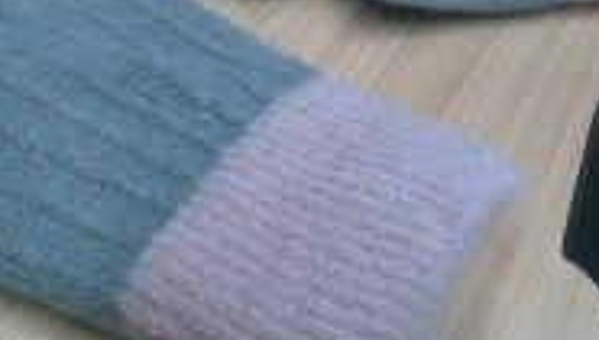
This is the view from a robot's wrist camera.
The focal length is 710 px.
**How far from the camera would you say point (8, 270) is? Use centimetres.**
About 13.4 cm.

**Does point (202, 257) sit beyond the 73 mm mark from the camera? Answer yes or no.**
Yes.

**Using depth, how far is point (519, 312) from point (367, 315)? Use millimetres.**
About 43 mm.

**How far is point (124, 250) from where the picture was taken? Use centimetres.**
About 13.5 cm.

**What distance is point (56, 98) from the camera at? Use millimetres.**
About 164 mm.

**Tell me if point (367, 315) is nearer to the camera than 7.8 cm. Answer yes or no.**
No.

